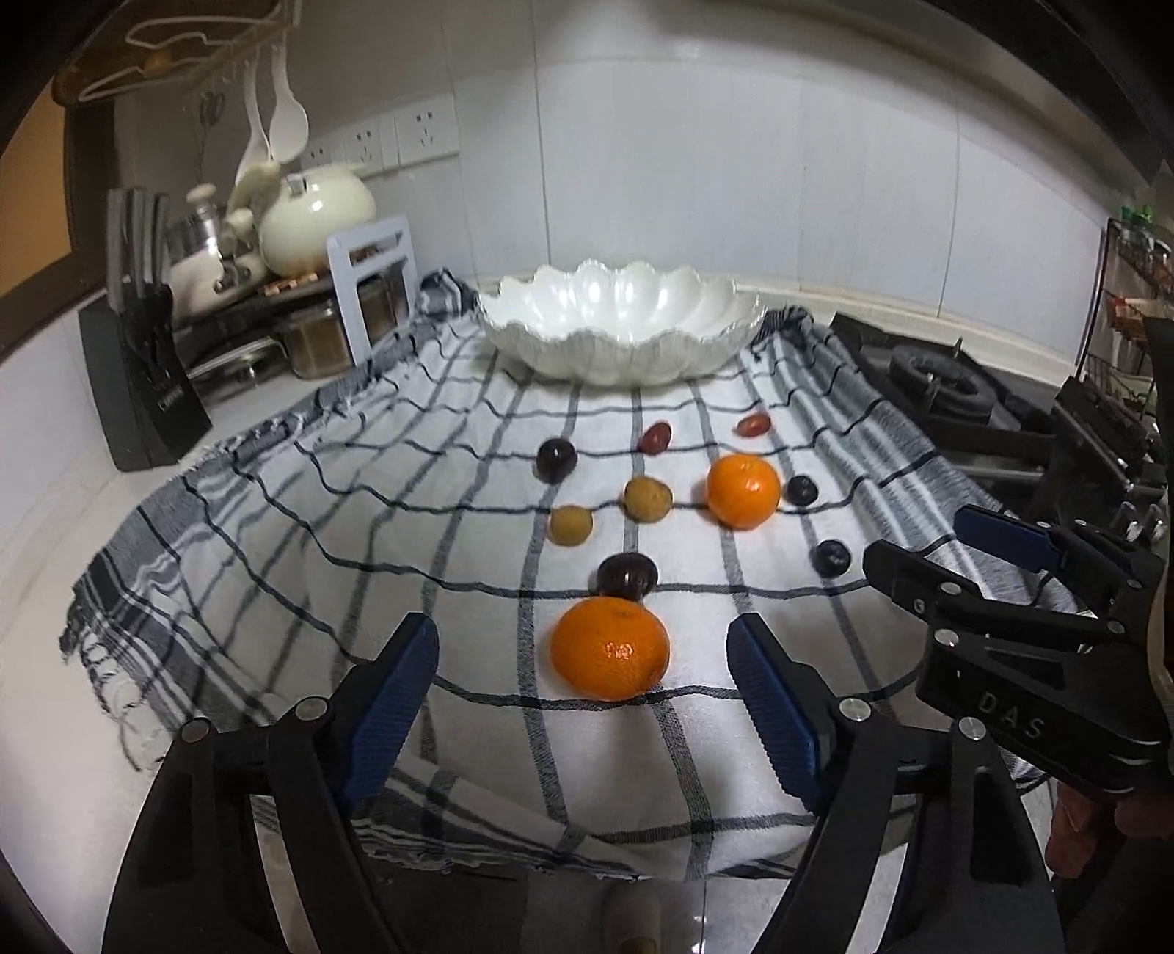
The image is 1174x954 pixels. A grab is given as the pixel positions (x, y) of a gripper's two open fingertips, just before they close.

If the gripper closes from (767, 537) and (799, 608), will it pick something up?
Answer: No

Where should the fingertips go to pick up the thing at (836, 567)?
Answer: [[798, 544], [864, 577]]

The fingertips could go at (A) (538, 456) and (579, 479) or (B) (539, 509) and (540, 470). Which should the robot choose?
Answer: A

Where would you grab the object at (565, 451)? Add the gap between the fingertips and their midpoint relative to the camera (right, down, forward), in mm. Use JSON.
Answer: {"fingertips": [[517, 481], [592, 451]], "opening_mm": 56, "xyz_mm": [-16, -21, 295]}

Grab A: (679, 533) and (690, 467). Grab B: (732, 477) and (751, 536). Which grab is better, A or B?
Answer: B

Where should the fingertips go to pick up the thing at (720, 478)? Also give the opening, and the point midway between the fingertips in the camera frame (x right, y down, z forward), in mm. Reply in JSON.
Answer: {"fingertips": [[692, 473], [794, 536]], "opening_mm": 77, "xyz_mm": [94, 3, 254]}

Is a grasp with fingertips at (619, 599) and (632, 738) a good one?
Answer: Yes

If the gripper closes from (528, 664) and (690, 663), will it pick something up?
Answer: Yes

